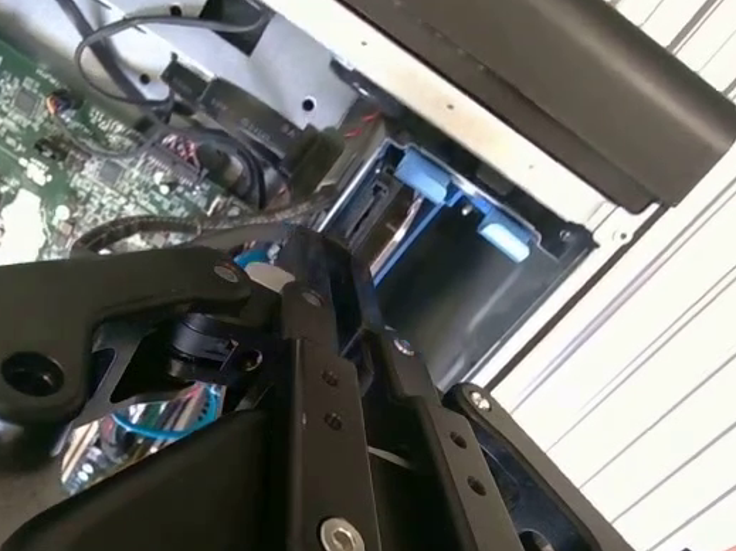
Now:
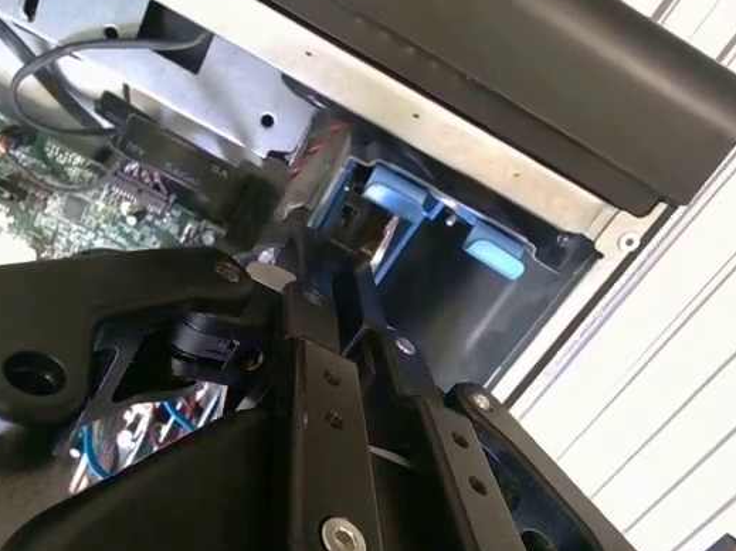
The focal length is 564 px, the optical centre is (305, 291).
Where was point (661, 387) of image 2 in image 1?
[642, 397]
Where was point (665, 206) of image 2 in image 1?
[657, 206]
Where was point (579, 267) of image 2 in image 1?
[577, 256]
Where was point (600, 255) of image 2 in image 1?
[596, 245]
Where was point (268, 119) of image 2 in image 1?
[309, 103]
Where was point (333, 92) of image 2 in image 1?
[380, 79]
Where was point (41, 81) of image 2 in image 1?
[94, 52]
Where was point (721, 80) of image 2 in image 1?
[713, 100]
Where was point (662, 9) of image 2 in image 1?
[676, 42]
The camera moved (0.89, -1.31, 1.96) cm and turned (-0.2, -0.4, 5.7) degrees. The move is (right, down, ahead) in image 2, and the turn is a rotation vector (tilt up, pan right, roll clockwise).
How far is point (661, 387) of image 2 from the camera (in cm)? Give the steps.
In image 1: (642, 397)
Lens distortion: small
With the camera's turn undone = (642, 397) rotated by (0.2, 0.4, -5.7) degrees = (656, 361)
Disparity in y = 361 − 387 = -26 px
Pixels from centre = 361 − 291 = 70 px
Depth = (focal length × move down − pixels from centre × move ahead) / disparity = (564 × (-1.31) − 70 × 1.96) / (-26) = (-738.84 − 137.2) / (-26) = -876.04 / (-26) = 33.7 cm
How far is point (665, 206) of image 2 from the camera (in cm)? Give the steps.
In image 1: (657, 206)
Lens distortion: small
With the camera's turn undone = (657, 206) rotated by (0.2, 0.4, -5.7) degrees = (652, 169)
Disparity in y = 169 − 206 = -37 px
Pixels from centre = 169 − 291 = -122 px
Depth = (focal length × move down − pixels from centre × move ahead) / disparity = (564 × (-1.31) − (-122) × 1.96) / (-37) = (-738.84 − (-239.12)) / (-37) = -499.72 / (-37) = 13.5 cm
